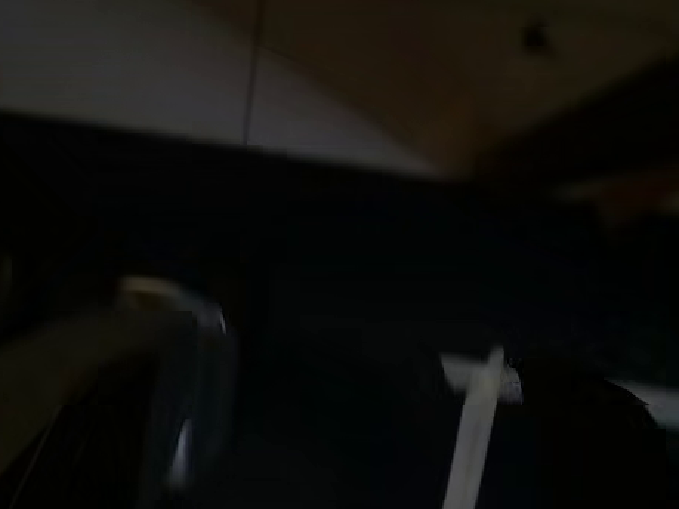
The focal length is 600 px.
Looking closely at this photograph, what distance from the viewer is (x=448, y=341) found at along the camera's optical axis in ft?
2.134

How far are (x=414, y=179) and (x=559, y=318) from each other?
0.709 ft

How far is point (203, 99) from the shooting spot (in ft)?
2.117

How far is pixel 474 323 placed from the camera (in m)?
0.652

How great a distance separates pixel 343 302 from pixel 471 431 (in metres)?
0.197

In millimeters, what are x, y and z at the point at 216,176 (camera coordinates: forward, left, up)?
(641, 134, 84)

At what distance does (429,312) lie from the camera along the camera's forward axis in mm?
649

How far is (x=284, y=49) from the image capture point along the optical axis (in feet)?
2.149

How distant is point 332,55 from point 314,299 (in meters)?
0.266

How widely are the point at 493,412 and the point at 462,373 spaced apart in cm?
5.5

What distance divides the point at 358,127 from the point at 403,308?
20.1cm

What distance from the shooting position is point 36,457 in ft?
0.242

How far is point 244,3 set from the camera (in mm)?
654

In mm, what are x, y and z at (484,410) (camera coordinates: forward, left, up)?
(653, -156, -169)

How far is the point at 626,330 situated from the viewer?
26.18 inches

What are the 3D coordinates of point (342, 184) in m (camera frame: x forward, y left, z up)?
(0.650, -0.002, 0.075)

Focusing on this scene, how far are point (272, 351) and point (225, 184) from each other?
18.8 centimetres

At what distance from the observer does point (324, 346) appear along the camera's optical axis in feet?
2.113
